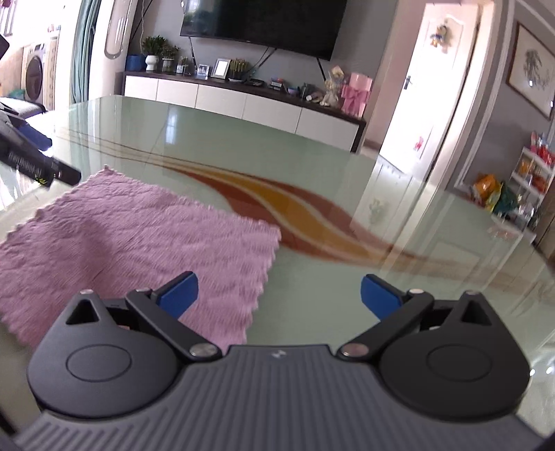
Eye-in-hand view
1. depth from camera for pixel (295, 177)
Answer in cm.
37.1 centimeters
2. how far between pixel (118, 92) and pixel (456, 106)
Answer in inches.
115.4 inches
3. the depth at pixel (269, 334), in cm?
15.7 centimeters
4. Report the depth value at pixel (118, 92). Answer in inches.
68.7 inches
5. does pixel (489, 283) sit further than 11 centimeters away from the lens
Yes
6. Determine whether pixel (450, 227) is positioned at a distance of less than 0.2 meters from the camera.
No
